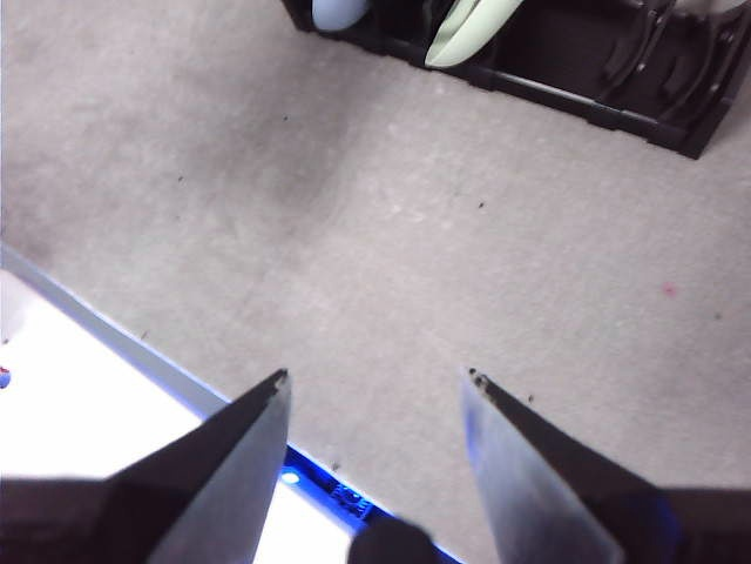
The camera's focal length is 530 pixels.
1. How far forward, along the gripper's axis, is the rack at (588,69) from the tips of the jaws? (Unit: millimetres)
Approximately 382 millimetres.
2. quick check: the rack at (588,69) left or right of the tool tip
Right, no doubt.
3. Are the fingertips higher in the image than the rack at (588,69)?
No.
